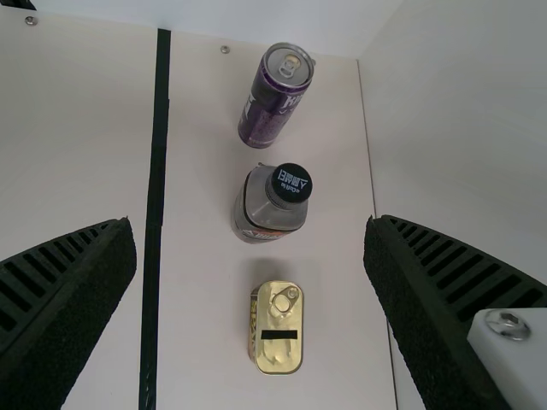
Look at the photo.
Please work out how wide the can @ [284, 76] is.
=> about 54 millimetres
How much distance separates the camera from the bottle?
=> about 317 millimetres
